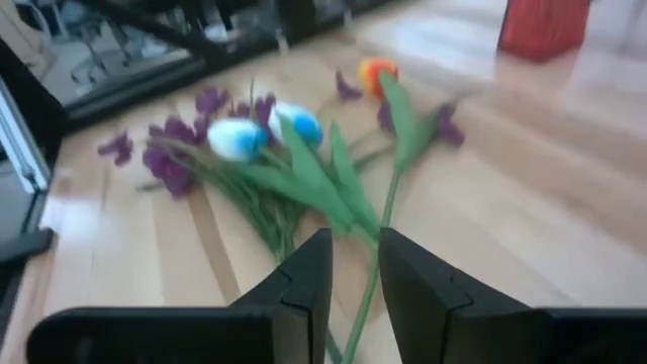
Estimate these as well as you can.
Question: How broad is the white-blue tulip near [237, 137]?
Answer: About 0.045 metres.

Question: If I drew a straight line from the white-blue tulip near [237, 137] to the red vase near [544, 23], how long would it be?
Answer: About 0.276 metres.

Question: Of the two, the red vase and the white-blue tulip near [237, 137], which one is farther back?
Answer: The red vase.

